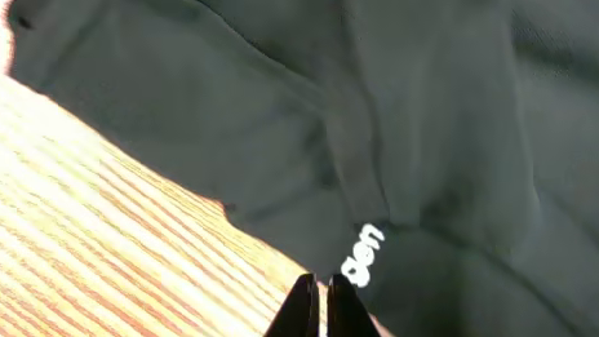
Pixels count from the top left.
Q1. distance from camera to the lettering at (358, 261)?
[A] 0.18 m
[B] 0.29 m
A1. [A] 0.18 m

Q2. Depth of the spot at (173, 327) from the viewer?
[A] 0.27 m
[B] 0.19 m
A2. [B] 0.19 m

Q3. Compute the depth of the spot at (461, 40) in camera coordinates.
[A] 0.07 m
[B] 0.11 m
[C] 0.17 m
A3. [C] 0.17 m

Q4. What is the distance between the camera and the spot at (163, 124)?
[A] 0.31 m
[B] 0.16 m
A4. [B] 0.16 m

